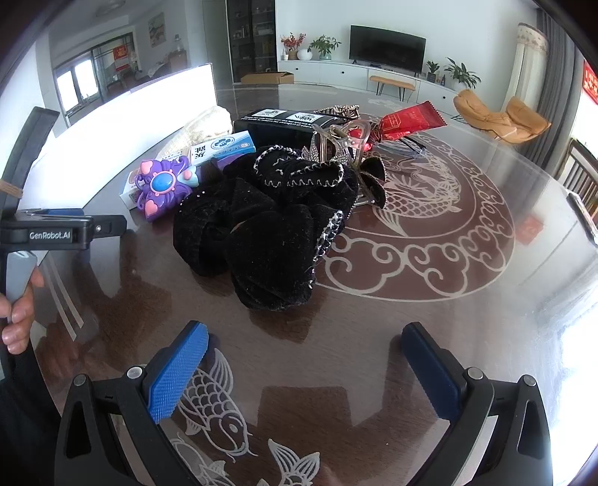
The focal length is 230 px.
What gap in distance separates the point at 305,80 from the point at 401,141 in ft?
9.774

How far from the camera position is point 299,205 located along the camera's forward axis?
10.6 centimetres

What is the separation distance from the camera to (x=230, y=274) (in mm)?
138

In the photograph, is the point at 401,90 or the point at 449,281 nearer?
the point at 449,281

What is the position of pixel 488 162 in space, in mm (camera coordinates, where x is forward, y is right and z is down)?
(257, 300, -152)

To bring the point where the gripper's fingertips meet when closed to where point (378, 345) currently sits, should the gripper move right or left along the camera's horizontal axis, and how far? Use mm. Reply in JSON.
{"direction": "right", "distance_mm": 39}

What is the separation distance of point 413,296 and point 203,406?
0.133 metres

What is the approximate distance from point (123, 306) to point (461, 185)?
33.5cm

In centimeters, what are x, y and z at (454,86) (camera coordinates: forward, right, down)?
(163.7, 172.5, -194.1)

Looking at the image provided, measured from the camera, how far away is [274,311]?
0.124m

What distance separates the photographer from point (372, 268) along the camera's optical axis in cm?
14.0

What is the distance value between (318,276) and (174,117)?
0.367 metres

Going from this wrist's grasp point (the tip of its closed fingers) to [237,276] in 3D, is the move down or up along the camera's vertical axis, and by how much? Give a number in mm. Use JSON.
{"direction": "up", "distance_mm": 27}

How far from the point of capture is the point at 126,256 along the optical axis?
148 millimetres

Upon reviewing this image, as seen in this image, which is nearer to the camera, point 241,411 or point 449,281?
point 241,411

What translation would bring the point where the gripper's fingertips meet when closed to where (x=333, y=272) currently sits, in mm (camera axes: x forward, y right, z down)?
(10, 18, -27)

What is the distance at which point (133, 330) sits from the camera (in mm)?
112

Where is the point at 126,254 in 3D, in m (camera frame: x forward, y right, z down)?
(0.149, -0.145, -0.002)

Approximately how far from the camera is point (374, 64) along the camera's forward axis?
77.16 inches

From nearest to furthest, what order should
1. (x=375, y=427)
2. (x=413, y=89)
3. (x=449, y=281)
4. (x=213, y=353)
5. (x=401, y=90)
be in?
(x=375, y=427)
(x=213, y=353)
(x=449, y=281)
(x=413, y=89)
(x=401, y=90)

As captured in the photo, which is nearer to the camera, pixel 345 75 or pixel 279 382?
pixel 279 382

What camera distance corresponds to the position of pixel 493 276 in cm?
13.3

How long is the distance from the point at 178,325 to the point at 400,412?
13.1cm

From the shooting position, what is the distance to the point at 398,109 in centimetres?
36.7

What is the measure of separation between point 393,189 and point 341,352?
0.151 m

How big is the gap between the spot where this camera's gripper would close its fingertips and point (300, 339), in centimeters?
1.6

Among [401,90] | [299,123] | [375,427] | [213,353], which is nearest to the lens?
[375,427]
